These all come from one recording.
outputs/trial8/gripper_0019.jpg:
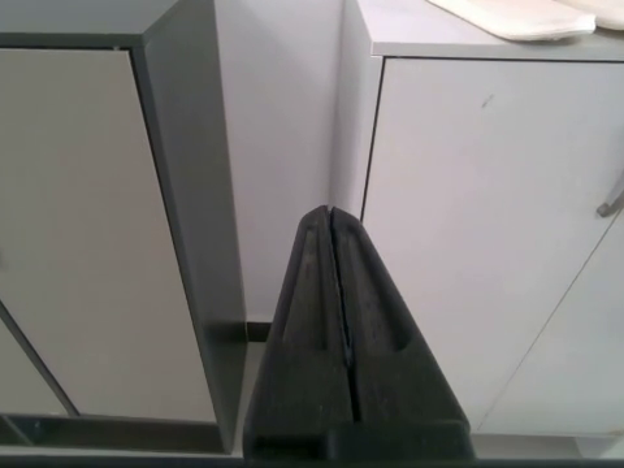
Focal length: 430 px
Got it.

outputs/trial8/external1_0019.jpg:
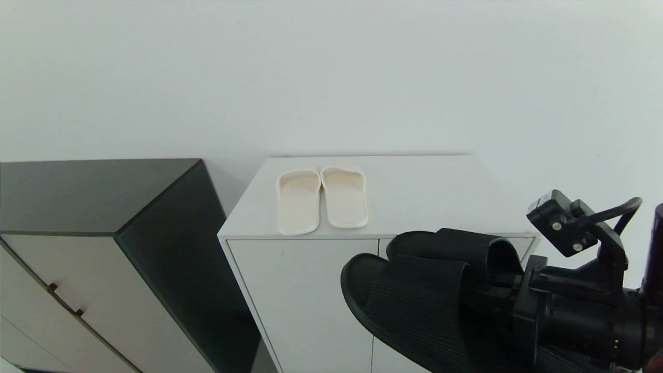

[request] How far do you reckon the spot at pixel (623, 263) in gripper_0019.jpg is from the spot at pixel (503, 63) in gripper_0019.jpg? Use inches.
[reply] 9.8
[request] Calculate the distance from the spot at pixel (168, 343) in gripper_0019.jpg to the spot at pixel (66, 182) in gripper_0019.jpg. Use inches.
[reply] 9.4
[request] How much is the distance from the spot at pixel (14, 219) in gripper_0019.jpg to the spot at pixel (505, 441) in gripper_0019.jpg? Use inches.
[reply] 31.8
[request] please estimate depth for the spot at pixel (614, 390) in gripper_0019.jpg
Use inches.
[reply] 22.9
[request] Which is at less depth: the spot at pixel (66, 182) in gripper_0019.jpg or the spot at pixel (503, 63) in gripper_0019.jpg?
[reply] spot at pixel (503, 63) in gripper_0019.jpg
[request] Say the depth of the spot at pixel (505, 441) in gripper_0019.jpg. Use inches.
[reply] 29.5
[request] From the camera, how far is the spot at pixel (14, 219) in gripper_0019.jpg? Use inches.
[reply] 14.6
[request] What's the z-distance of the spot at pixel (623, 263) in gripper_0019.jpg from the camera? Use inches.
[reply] 16.0
